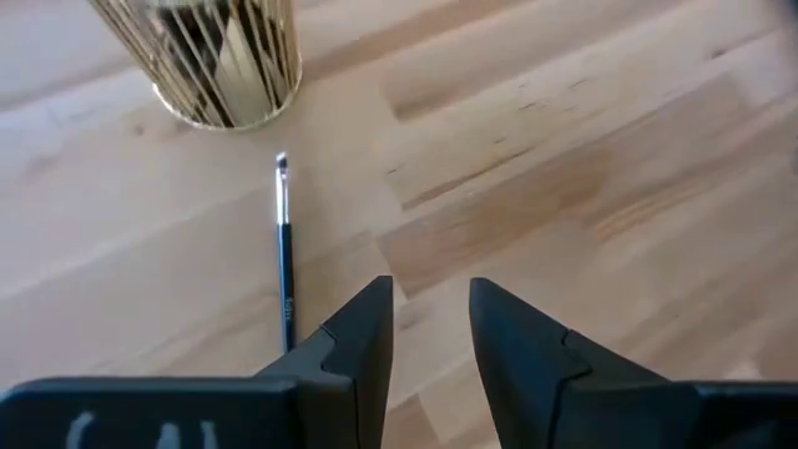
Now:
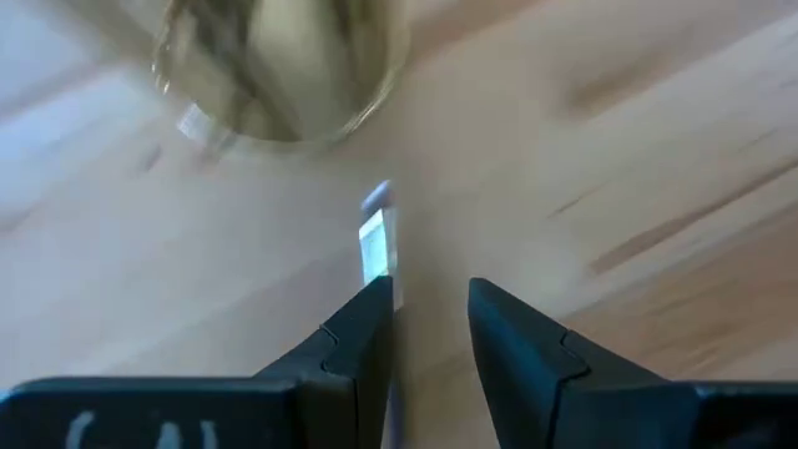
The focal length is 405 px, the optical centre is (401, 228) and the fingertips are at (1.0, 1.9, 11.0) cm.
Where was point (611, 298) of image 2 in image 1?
[415, 223]
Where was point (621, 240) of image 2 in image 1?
[422, 190]
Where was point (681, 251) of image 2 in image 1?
[455, 198]
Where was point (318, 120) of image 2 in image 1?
[248, 114]
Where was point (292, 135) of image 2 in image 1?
[231, 123]
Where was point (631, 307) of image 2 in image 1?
[426, 228]
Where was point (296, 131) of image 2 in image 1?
[233, 121]
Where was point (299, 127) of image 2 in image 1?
[235, 119]
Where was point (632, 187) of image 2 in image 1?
[429, 163]
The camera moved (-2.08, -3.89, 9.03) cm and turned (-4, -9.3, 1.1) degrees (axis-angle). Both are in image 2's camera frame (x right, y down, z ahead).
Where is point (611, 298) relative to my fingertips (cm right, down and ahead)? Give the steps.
In image 1: (415, 223)
Lens distortion: small
Corrected for the turn = (415, 223) rotated by (4, 9.3, -1.1) degrees = (482, 193)
Shift in x = 482 - 611 = -129 px
Pixels from centre = 482 - 401 = 81 px
Depth = (focal length * move right - pixels from centre * move ahead) / shift = (405 * (-2.08) - 81 * 9.03) / (-129) = (-842.4 - 731.43) / (-129) = -1573.83 / (-129) = 12.2 cm
Right of the camera = (x - centre x) * depth / focal length = (611 - 401) * 12.2 / 405 = 6.3 cm
Down from the camera = (y - centre y) * depth / focal length = (298 - 228) * 12.2 / 405 = 2.1 cm
From the fingertips = (right, down, depth) - fingertips = (6.3, 2.1, 12.2) - (1.0, 1.9, 11.0) = (5.3, 0.2, 1.2) cm
If I closed now, would that point be between the fingertips? no
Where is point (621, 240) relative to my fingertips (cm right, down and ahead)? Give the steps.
In image 1: (422, 190)
Lens distortion: small
Corrected for the turn = (422, 190) rotated by (4, 9.3, -1.1) degrees = (489, 159)
Shift in x = 489 - 621 = -132 px
Pixels from centre = 489 - 401 = 88 px
Depth = (focal length * move right - pixels from centre * move ahead) / shift = (405 * (-2.08) - 88 * 9.03) / (-132) = (-842.4 - 794.64) / (-132) = -1637.04 / (-132) = 12.4 cm
Right of the camera = (x - centre x) * depth / focal length = (621 - 401) * 12.4 / 405 = 6.7 cm
Down from the camera = (y - centre y) * depth / focal length = (240 - 228) * 12.4 / 405 = 0.4 cm
From the fingertips = (right, down, depth) - fingertips = (6.7, 0.4, 12.4) - (1.0, 1.9, 11.0) = (5.7, -1.5, 1.4) cm
If I closed now, would that point be between the fingertips? no
